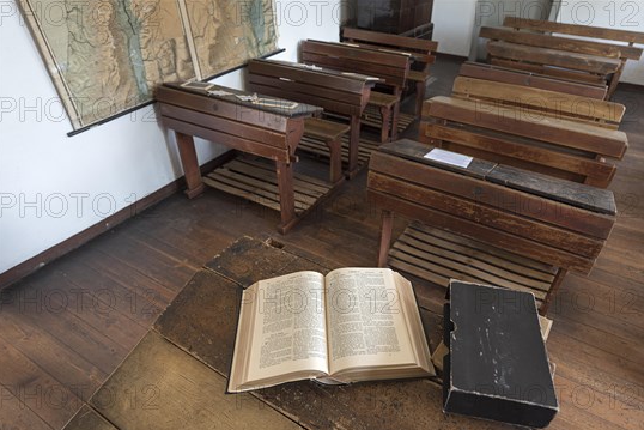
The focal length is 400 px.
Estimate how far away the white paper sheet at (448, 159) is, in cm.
184.8
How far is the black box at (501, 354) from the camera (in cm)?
83.2
